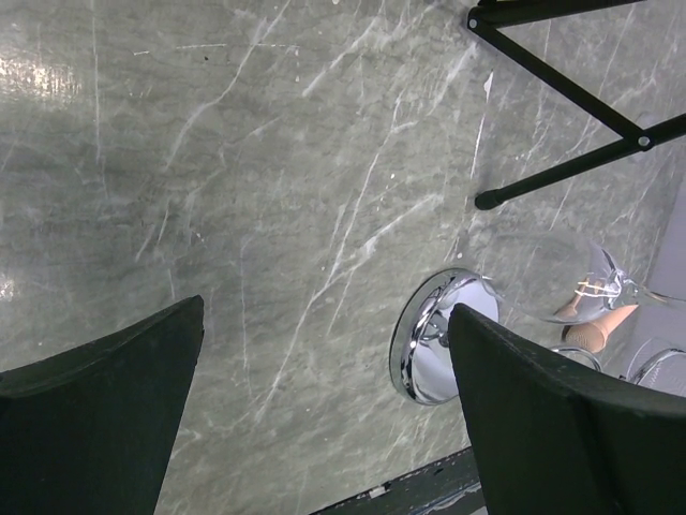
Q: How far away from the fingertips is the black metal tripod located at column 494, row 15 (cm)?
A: The fingertips are 29.0 centimetres from the black metal tripod located at column 494, row 15.
